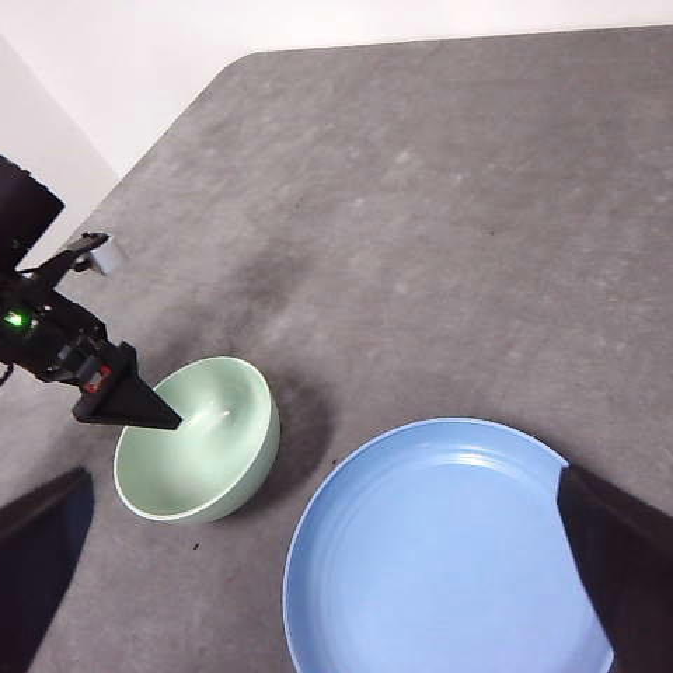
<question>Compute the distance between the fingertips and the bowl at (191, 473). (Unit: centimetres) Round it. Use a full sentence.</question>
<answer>Measured at the fingertips, my distance to the bowl at (191, 473) is 40 cm.</answer>
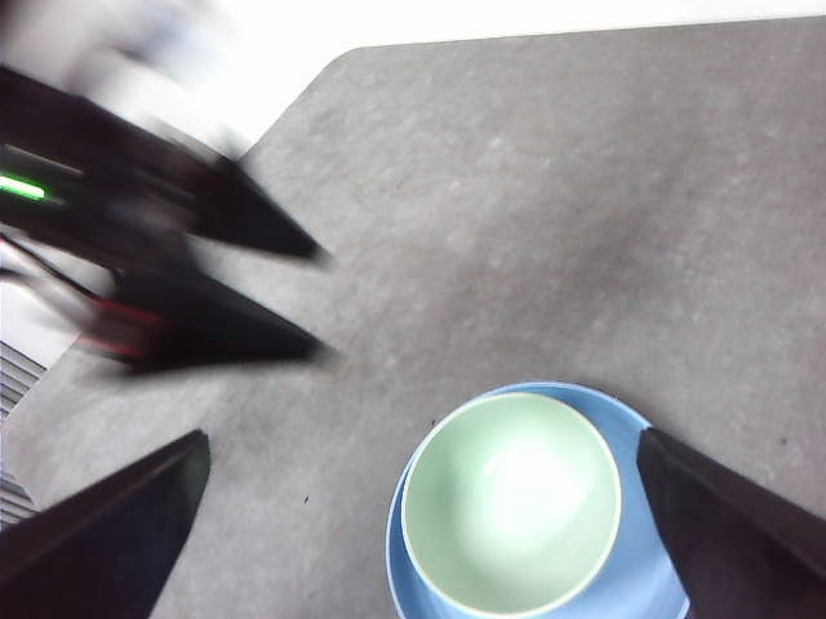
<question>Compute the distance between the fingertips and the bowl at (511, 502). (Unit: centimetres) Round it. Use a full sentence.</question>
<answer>Measured at the fingertips, my distance to the bowl is 30 cm.</answer>
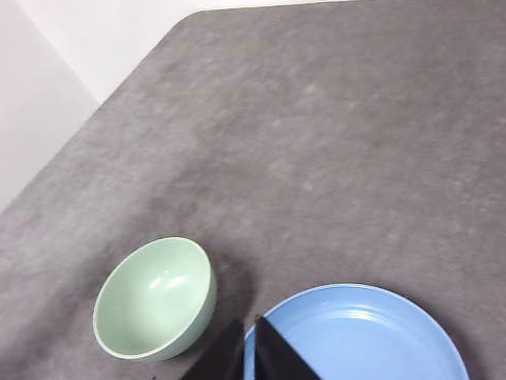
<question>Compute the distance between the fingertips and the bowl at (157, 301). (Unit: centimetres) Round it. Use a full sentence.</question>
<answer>Measured at the fingertips, my distance to the bowl is 43 cm.</answer>
